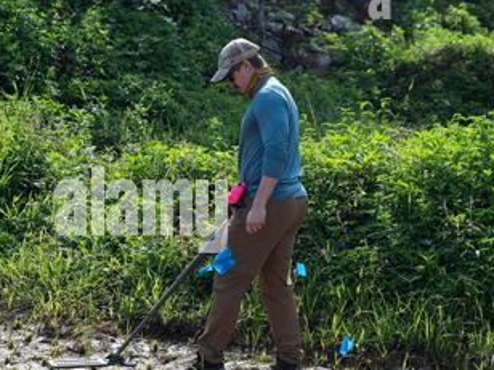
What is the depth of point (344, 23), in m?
12.18
